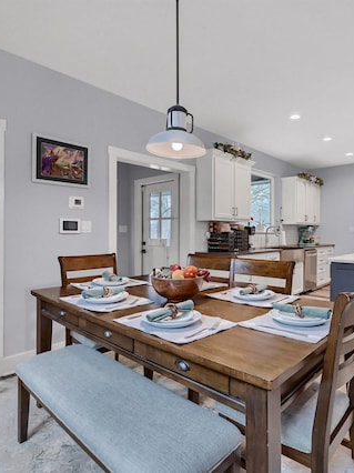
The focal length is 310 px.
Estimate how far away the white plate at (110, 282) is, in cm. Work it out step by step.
Opposite edges: (90, 282), (128, 282)
Real span ≈ 25.6 cm
Span in pixels = 128 - 90 = 38 px
Distance from the camera = focal length × real span / span in pixels = 310 × 25.6 / 38 = 208.8 cm
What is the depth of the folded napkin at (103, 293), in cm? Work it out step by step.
Opposite edges: (81, 293), (125, 291)
Real span ≈ 23.9 cm
Span in pixels = √((125 - 81)² + (293 - 291)²) = 44 px
Distance from the camera = focal length × real span / span in pixels = 310 × 23.9 / 44 = 168.4 cm
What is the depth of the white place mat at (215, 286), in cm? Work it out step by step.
Opposite edges: (200, 287), (227, 284)
Real span ≈ 19.6 cm
Span in pixels = √((227 - 200)² + (287 - 284)²) = 27 px
Distance from the camera = focal length × real span / span in pixels = 310 × 19.6 / 27 = 225.0 cm
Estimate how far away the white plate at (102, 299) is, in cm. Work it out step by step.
Opposite edges: (81, 300), (127, 296)
Real span ≈ 24.0 cm
Span in pixels = √((127 - 81)² + (300 - 296)²) = 46 px
Distance from the camera = focal length × real span / span in pixels = 310 × 24.0 / 46 = 161.7 cm
